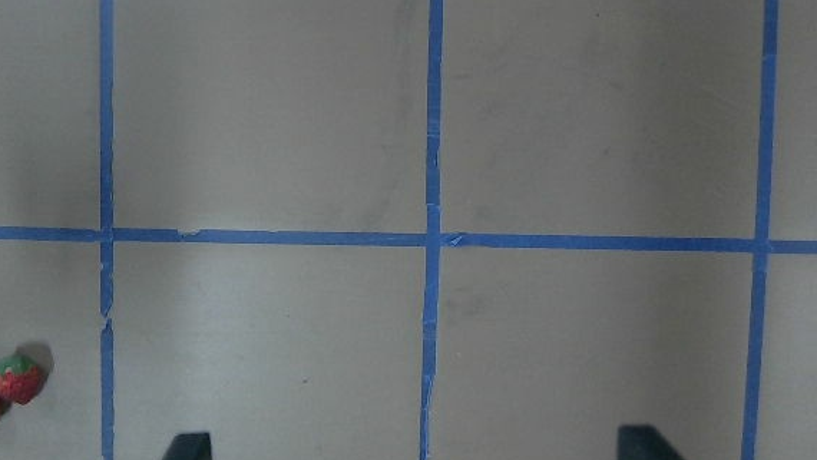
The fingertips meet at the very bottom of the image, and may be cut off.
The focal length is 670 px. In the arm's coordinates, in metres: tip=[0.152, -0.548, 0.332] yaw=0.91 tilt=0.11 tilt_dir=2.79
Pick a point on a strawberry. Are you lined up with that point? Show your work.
Strawberry: at (19, 379)
Spot straight below the gripper: (398, 284)
Offset right in the image ≈ -0.275 m
Offset up in the image ≈ -0.060 m
Image right, in the arm's axes = (cos(yaw), sin(yaw)) = (cos(0.91), sin(0.91)) = (0.614, 0.790)
Image up, in the arm's axes = (-sin(yaw), cos(yaw)) = (-0.790, 0.614)
Move = offset right × image right + offset up × image up = -0.275 × (0.614, 0.790) + (-0.060) × (-0.790, 0.614) = (-0.121, -0.254) m
Goal = tip + move = (0.152, -0.548) + (-0.121, -0.254) = (0.031, -0.802) m
Length of the move = √((-0.121)² + (-0.254)²) = 0.281 m
Lined up (within 0.02 m)? 0.281 ≥ 0.02, so no
